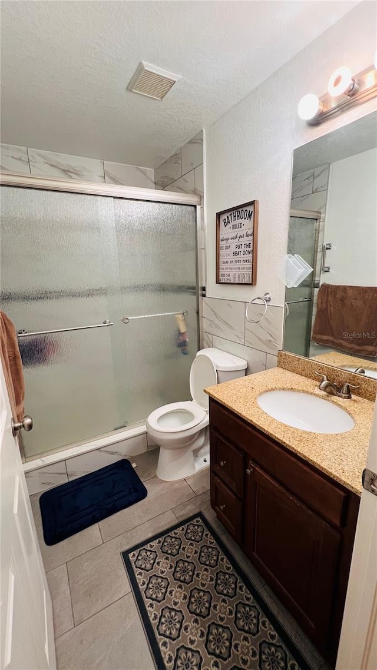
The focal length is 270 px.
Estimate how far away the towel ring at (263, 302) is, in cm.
161.7
